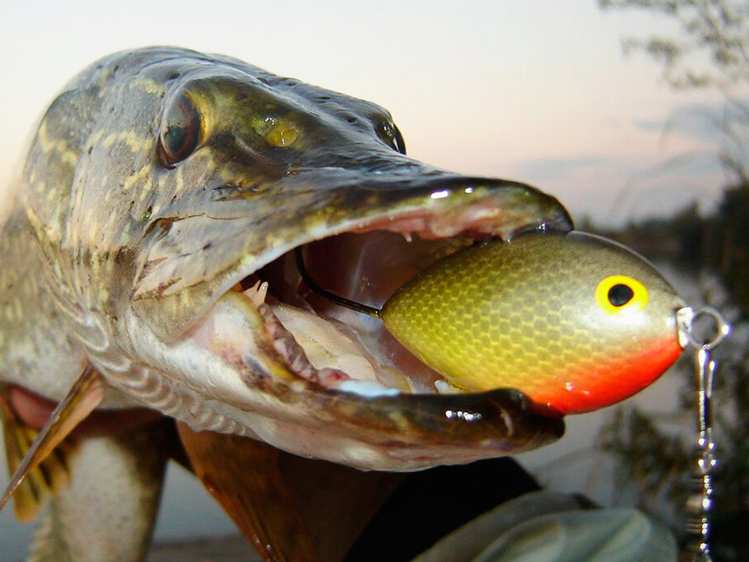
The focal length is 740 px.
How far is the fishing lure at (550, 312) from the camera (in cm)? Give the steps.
Edges: (399, 289), (680, 354)
True size ≈ 6.5 cm
Apparent size = sqrt((680 - 399)^2 + (354 - 289)^2) = 288 px
Depth = focal length * true size / apparent size = 740 * 6.5 / 288 = 16.7 cm
